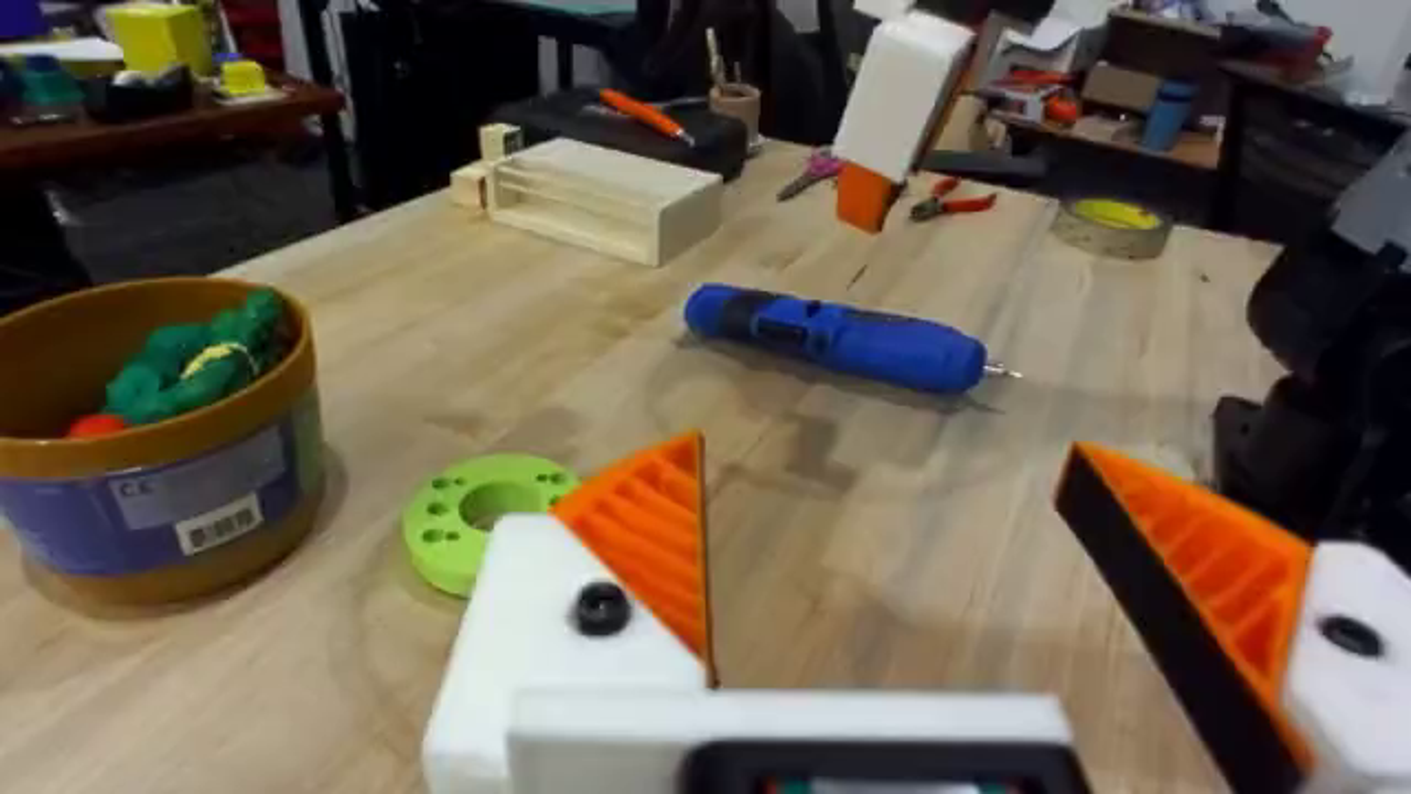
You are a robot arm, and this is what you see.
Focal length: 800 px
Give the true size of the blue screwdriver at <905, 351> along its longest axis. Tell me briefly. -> A ruler laid along the blue screwdriver at <905, 351> would read about 23.8 centimetres.
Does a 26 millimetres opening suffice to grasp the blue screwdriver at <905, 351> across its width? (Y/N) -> N
